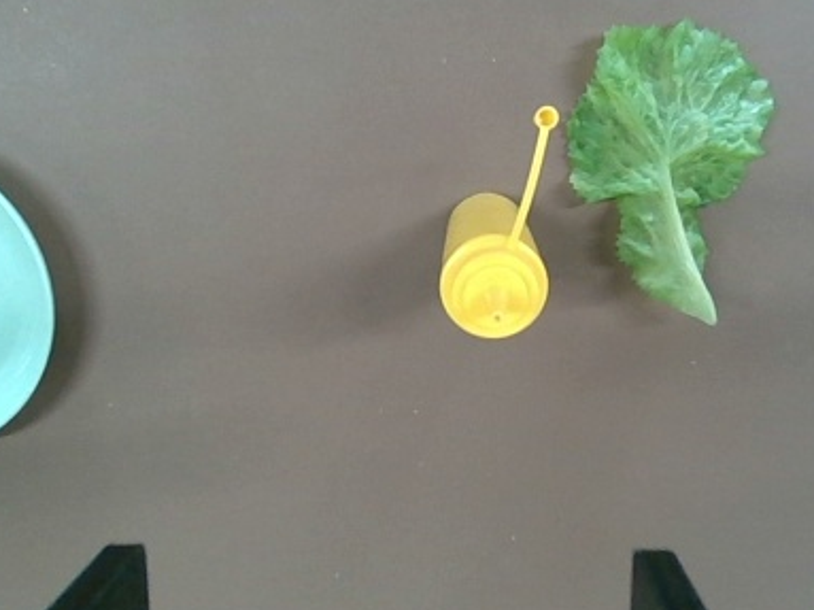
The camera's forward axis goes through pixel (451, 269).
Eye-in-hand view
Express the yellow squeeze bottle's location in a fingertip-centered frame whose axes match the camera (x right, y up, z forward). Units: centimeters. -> (3.0, 5.3, 18.6)
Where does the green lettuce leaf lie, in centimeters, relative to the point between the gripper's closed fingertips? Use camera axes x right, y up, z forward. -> (13.5, 14.5, 30.2)
